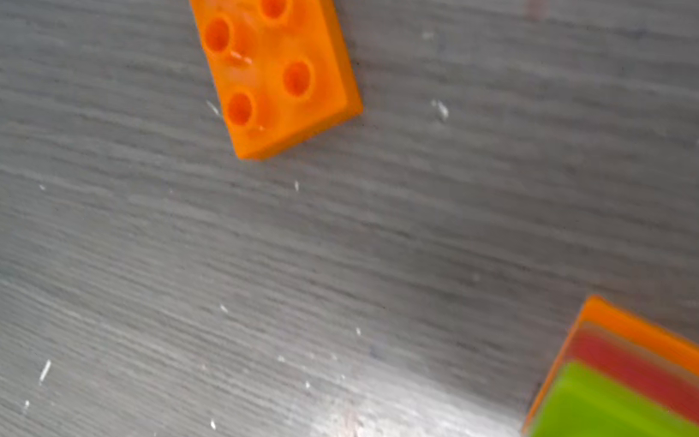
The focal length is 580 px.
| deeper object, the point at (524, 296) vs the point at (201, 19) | the point at (201, 19) |
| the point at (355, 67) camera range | 141 millimeters |
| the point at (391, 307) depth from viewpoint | 140 millimeters |
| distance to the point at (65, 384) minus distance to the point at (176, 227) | 26 millimeters |
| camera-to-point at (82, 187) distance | 184 millimeters |
